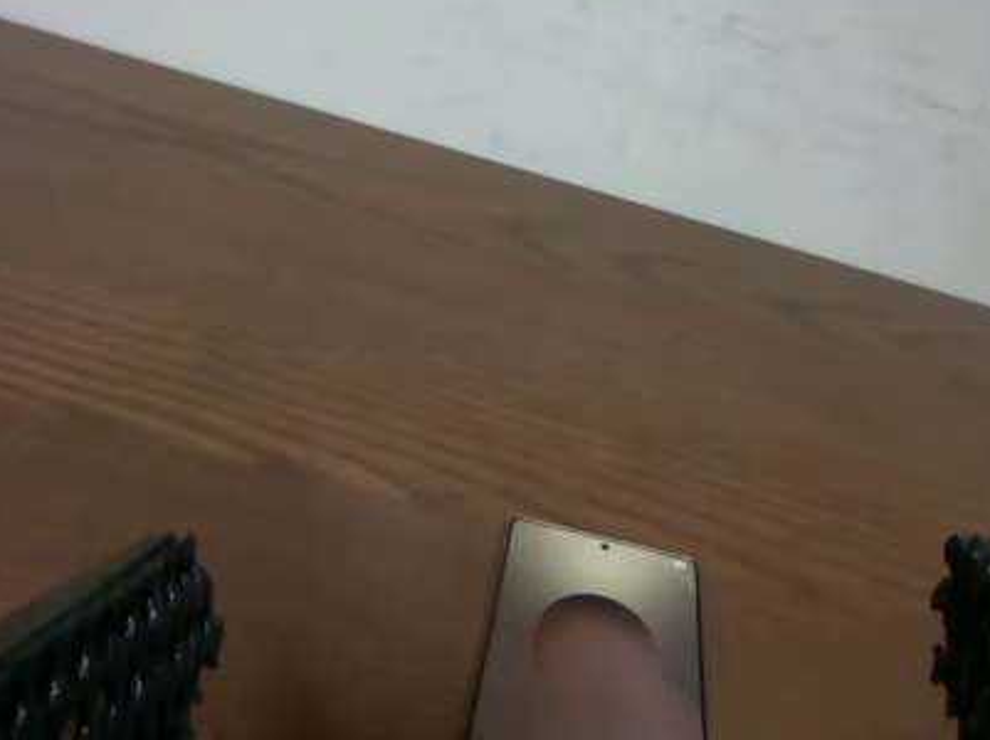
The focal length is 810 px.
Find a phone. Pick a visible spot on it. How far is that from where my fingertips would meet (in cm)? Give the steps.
Where the fingertips would meet: at (582, 581), depth ≈ 9.5 cm
Phone: at (591, 677), depth ≈ 27.3 cm
Forward = object depth − fingertip depth = 27.3 − 9.5 = 17.8 cm
Right of the fingertips ≈ 0.1 cm
Down from the fingertips ≈ 9.6 cm
Distance = √(forward² + right² + down²) = √(17.8² + 0.1² + 9.6²) = 20.2 cm
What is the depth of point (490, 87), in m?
0.575
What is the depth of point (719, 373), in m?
0.454
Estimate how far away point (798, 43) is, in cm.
55.8
